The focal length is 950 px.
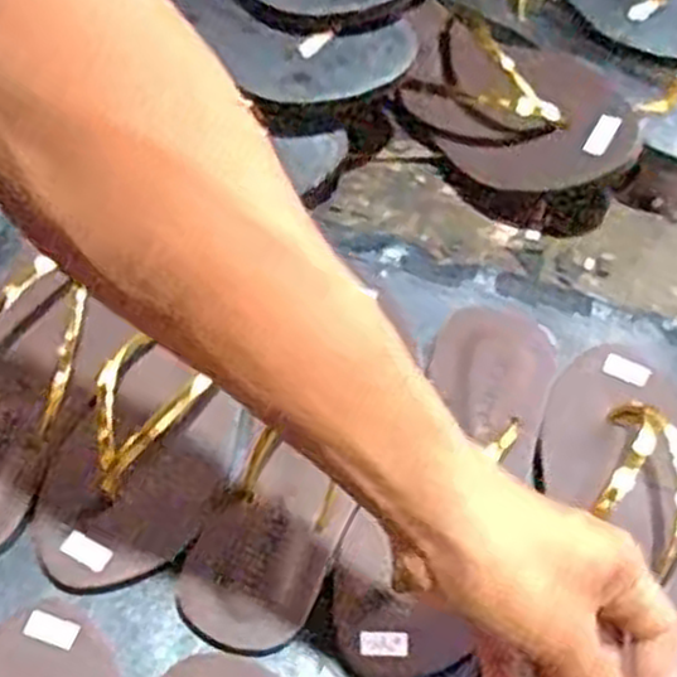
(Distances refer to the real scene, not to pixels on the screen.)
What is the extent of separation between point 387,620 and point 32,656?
18.0 cm

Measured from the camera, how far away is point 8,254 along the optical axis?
0.605 meters

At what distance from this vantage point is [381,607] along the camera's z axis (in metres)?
0.474

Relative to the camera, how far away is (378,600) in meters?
0.476

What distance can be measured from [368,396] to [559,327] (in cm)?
28.3

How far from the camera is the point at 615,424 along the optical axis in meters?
0.546

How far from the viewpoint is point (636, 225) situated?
65.2 cm

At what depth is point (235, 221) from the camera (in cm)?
31.5

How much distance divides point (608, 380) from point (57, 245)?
1.154ft

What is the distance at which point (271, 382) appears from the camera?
1.099ft

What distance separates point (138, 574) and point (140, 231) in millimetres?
235

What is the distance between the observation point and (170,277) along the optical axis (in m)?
0.322

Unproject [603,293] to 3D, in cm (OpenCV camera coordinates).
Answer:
(16.9, -2.6, 62.1)

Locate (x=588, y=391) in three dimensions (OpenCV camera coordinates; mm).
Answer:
(146, 33, 561)

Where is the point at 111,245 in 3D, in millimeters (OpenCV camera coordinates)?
(-74, -29, 318)

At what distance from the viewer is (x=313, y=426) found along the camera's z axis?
1.119ft

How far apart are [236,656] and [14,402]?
0.195m

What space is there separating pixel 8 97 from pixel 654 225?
46.8cm
